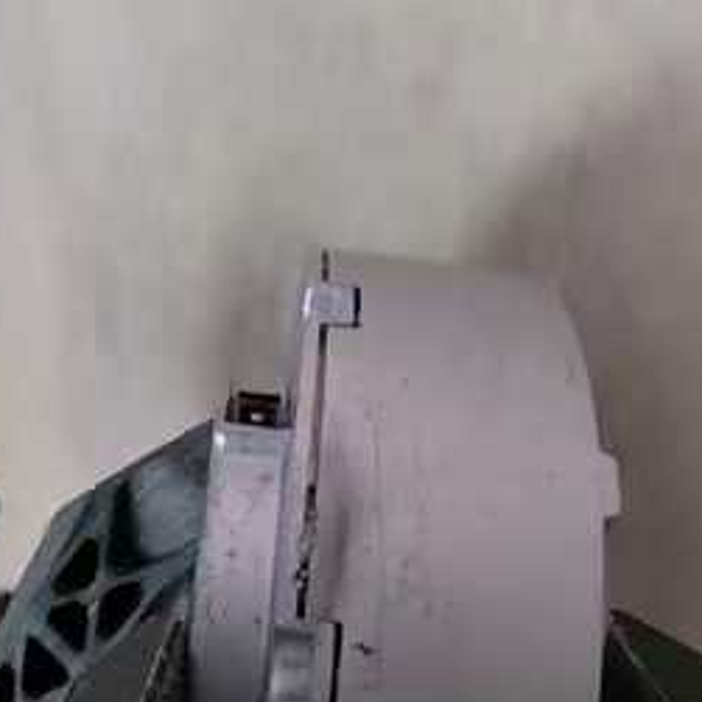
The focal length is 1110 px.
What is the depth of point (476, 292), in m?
0.105
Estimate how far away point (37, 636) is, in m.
0.150
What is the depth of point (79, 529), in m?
0.142
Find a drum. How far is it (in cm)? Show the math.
Location: (429, 602)
Opposite edges: (193, 661), (600, 694)
Size in the image = √((600 − 193)² + (694 − 661)²) = 408 px
True size ≈ 3.3 cm
Depth = focal length × true size / size in the image = 1110 × 3.3 / 408 = 9.0 cm
